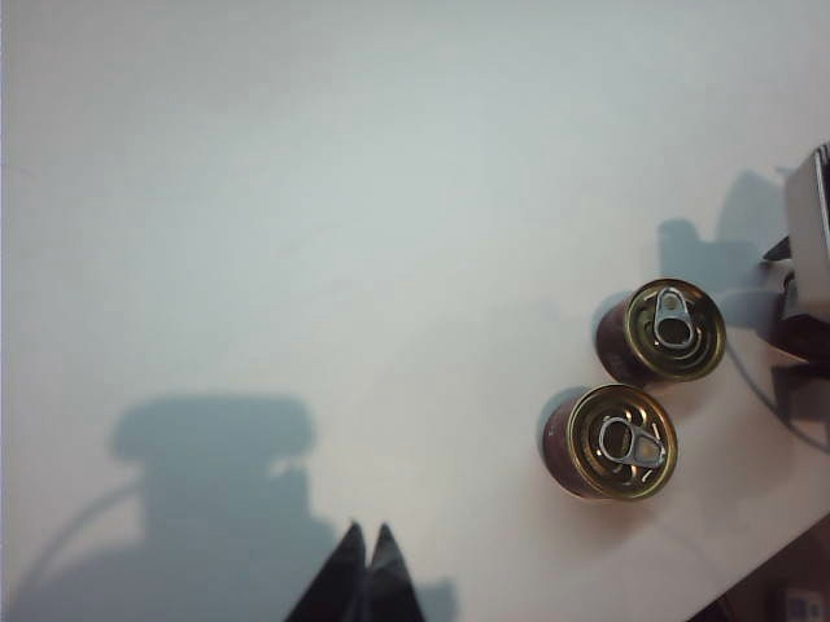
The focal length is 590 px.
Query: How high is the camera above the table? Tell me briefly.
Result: It's 300 mm up.
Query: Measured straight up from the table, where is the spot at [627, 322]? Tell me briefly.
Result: Its height is 34 mm.
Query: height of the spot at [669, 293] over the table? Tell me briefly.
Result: Its height is 37 mm.
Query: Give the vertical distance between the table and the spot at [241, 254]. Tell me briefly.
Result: It's 0 mm up.
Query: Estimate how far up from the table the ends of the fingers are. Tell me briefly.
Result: I'd estimate 198 mm.
